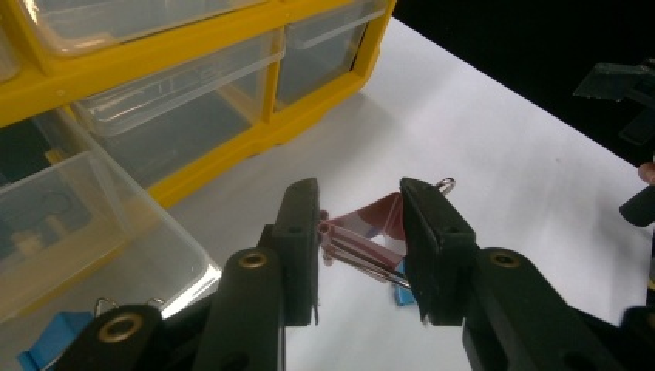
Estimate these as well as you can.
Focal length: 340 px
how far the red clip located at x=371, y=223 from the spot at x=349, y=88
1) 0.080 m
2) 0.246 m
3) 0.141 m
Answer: 2
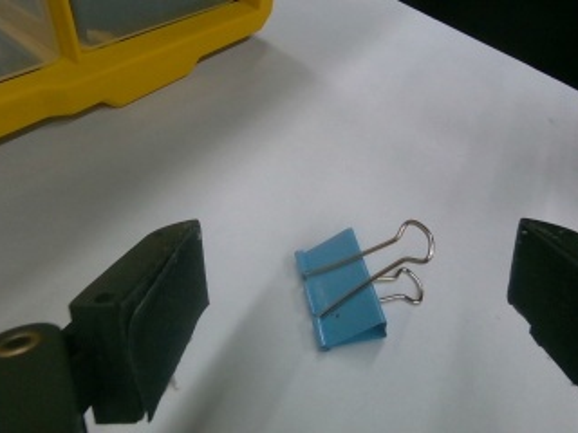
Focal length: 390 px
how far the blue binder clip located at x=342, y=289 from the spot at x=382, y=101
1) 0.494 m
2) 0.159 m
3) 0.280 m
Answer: 2
